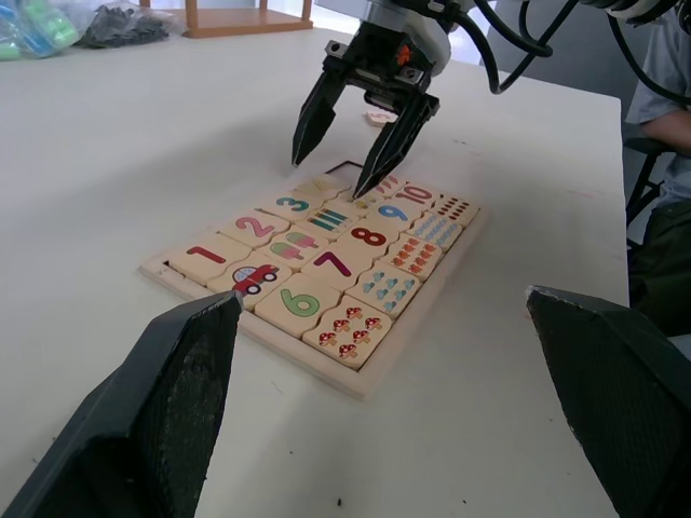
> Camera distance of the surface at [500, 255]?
265 mm.
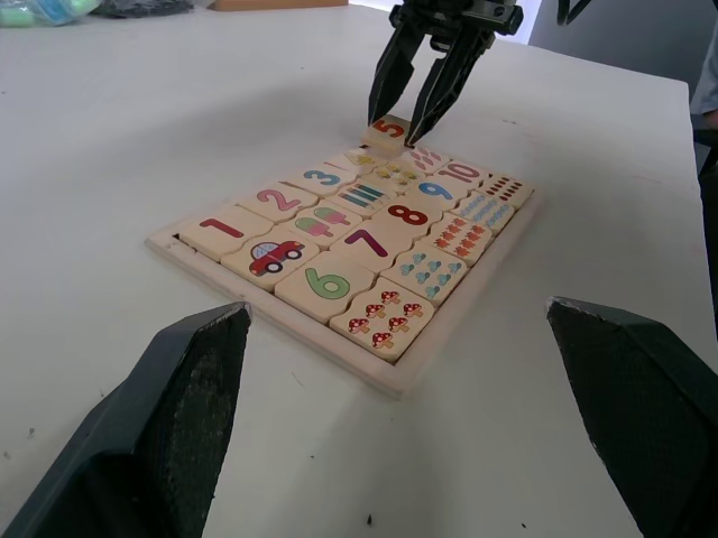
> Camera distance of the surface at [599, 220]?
266 mm.
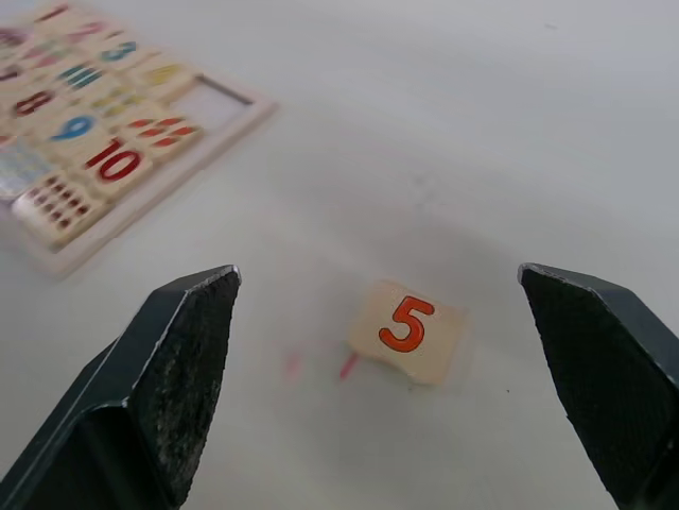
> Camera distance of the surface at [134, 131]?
200 mm.
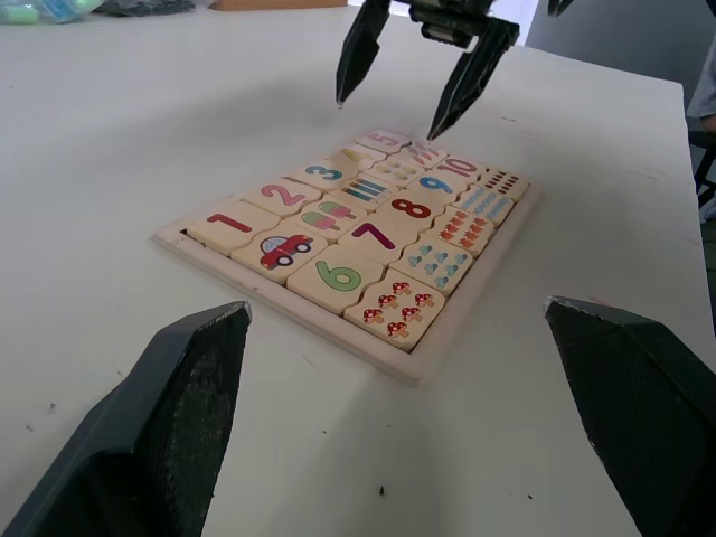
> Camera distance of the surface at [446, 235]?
213 mm.
